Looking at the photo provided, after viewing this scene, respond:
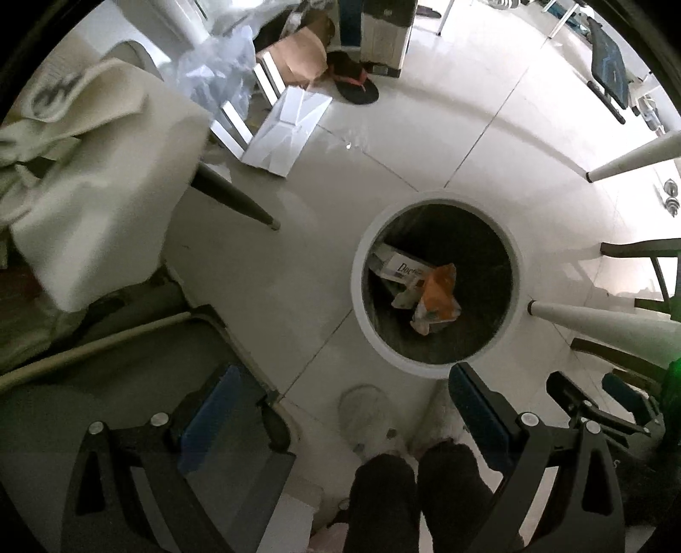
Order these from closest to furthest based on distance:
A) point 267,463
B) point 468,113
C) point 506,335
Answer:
point 506,335
point 267,463
point 468,113

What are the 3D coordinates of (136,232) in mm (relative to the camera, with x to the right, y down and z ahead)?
(-198, -54, 190)

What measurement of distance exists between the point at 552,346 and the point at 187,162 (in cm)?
91.2

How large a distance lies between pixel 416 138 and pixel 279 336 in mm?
593

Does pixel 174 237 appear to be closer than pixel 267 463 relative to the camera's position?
No

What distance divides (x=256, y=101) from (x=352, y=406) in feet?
2.630

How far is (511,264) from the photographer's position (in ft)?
1.052

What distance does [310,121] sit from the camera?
55.8cm

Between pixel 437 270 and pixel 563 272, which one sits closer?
pixel 437 270

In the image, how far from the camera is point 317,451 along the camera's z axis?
2.001 ft

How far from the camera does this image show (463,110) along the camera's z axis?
55.7 centimetres

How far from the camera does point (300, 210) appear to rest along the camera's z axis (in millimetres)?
582

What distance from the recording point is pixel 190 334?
486mm

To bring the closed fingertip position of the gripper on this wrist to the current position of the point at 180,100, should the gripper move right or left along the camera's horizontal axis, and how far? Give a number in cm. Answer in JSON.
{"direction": "left", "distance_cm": 13.9}

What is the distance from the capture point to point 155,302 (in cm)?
43.4

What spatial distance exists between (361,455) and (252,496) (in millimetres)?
313

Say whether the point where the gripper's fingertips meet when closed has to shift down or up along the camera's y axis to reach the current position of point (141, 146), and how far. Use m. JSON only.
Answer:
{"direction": "up", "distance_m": 0.149}

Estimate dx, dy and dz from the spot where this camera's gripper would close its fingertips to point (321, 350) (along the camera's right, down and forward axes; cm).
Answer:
(-5.1, 10.9, 46.7)

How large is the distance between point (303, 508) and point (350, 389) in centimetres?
36.7

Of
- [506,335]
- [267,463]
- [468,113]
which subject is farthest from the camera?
[468,113]

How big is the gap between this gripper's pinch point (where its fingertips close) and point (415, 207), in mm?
267

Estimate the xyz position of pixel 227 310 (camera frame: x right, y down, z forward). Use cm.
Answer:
(-28.3, 5.2, 59.5)

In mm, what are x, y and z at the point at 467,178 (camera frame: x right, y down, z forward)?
(315, -279, 571)

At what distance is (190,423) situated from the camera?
0.068 meters

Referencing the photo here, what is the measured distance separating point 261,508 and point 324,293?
0.466 metres

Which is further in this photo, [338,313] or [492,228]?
[338,313]

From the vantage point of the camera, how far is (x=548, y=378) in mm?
141
